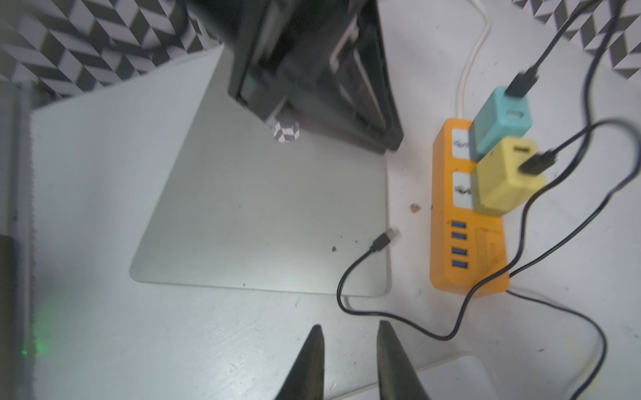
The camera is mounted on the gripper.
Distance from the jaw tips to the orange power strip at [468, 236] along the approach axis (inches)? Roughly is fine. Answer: Approx. 4 in.
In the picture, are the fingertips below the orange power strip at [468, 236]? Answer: Yes.
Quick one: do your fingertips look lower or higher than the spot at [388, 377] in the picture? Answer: In the picture, the fingertips appear higher than the spot at [388, 377].
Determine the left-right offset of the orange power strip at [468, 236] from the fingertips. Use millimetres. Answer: It comes to 110 mm right.
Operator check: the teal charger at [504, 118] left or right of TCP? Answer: Going by the photo, right.
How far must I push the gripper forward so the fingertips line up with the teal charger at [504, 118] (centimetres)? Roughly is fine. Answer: I'd say 12 cm.
